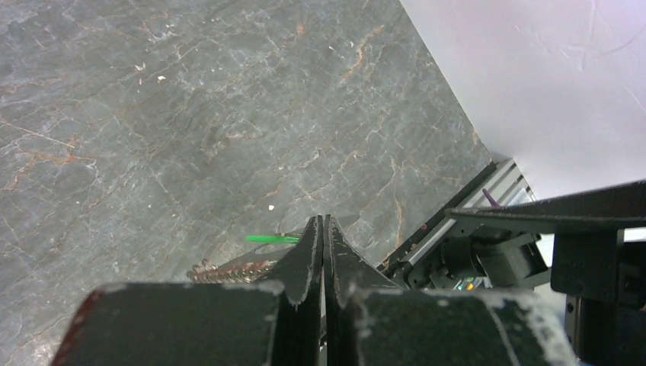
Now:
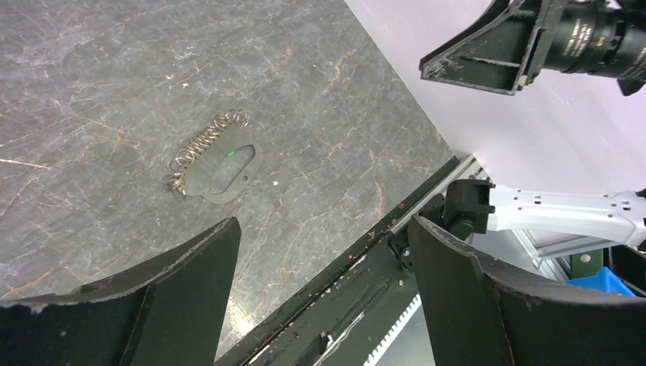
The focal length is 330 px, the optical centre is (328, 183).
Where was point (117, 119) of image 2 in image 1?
[66, 128]
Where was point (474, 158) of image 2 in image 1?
[515, 164]
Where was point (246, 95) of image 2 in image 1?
[240, 90]
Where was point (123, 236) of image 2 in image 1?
[68, 290]
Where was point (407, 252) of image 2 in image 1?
[425, 289]
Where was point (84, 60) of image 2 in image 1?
[22, 45]
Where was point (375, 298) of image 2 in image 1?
hidden
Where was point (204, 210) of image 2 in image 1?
[178, 247]
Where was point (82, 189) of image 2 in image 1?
[13, 228]
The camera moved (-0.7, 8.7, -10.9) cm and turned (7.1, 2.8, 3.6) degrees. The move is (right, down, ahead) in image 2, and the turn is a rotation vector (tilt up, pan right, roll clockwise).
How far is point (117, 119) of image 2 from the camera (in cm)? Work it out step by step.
Match in image 1: (66, 128)
Lens distortion: small
Without the rotation = (66, 128) rotated by (-7.1, -2.8, -3.6) degrees = (40, 185)
Disparity in x = 40 - 117 = -77 px
Pixels from centre = 40 - 328 = -288 px
Depth = (focal length * move right - pixels from centre * move ahead) / disparity = (330 * (-0.7) - (-288) * (-10.9)) / (-77) = (-231 - 3139.2) / (-77) = -3370.2 / (-77) = 43.8 cm
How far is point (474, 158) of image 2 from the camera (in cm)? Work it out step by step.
Match in image 1: (515, 164)
Lens distortion: small
Without the rotation = (515, 164) rotated by (-7.1, -2.8, -3.6) degrees = (494, 194)
Disparity in y = 194 - 158 = 36 px
Pixels from centre = 194 - 183 = 11 px
Depth = (focal length * move down - pixels from centre * move ahead) / disparity = (330 * 8.7 - 11 * (-10.9)) / 36 = (2871 - (-119.9)) / 36 = 2990.9 / 36 = 83.1 cm
